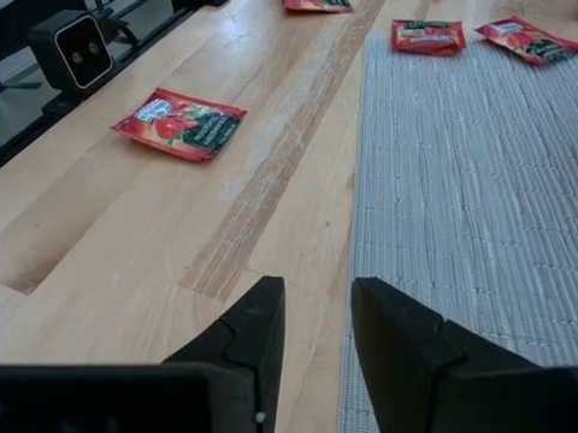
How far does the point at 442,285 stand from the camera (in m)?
0.198

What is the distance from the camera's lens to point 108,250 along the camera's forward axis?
21.2 centimetres

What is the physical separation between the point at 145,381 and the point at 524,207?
250 millimetres

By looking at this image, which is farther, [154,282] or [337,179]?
[337,179]

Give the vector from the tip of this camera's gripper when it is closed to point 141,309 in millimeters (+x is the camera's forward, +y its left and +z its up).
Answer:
(80, 80, -27)

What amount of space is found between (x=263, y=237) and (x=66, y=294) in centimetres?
10.5

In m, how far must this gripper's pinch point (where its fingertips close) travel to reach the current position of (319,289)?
0.090

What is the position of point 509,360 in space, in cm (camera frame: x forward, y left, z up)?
(6.1, -3.4, -2.2)

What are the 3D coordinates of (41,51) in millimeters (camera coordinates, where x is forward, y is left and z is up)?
(277, 179, 120)

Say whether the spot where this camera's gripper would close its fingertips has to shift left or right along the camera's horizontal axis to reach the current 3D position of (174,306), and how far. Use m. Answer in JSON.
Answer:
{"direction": "left", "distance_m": 0.065}

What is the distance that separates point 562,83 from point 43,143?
403 mm

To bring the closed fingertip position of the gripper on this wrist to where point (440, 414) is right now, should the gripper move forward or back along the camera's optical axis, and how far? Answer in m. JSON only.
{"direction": "back", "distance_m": 0.049}

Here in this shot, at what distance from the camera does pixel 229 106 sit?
0.298 metres

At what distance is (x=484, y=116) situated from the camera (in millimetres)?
292

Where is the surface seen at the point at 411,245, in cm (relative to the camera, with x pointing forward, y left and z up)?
(21.4, -6.6, -1.6)

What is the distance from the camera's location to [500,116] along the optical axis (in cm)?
29.2

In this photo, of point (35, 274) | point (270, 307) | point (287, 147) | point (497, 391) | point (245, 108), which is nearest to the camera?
point (497, 391)

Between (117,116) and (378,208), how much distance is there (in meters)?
0.207

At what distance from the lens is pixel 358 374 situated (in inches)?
6.67

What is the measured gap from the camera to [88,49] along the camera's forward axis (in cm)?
29.6

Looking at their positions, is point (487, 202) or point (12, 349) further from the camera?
point (487, 202)

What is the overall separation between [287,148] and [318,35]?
17.1 centimetres

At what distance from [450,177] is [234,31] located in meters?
0.259

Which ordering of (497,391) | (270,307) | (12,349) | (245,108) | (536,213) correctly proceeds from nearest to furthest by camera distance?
(497,391), (270,307), (12,349), (536,213), (245,108)

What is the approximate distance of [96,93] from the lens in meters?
0.314

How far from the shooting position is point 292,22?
1.298 ft

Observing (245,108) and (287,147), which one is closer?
(287,147)
